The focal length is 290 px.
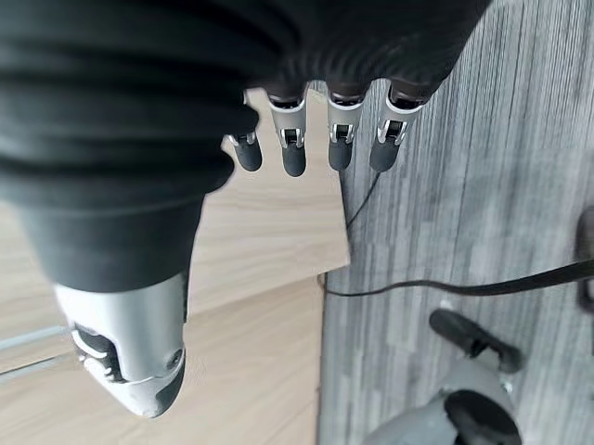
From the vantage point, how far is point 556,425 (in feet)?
1.890

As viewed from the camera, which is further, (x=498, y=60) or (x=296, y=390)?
(x=296, y=390)

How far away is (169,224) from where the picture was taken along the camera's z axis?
6.3 centimetres

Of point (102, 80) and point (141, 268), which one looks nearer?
point (102, 80)

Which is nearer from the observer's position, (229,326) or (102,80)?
(102,80)

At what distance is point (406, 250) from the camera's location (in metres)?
0.729

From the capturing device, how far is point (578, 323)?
0.539 m

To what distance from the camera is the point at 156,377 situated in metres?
0.093

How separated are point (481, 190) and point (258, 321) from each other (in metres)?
0.559

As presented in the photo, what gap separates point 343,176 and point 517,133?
0.377 metres

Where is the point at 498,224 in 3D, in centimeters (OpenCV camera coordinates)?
(44.3, -2.3, 60.2)

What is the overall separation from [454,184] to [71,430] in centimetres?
80.5

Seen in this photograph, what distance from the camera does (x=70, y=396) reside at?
394 mm

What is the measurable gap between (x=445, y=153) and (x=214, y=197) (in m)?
0.505

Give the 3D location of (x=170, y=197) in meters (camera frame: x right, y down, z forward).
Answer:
(-0.022, -0.008, 0.058)

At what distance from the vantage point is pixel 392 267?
759mm

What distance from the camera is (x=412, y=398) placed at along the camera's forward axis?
2.519ft
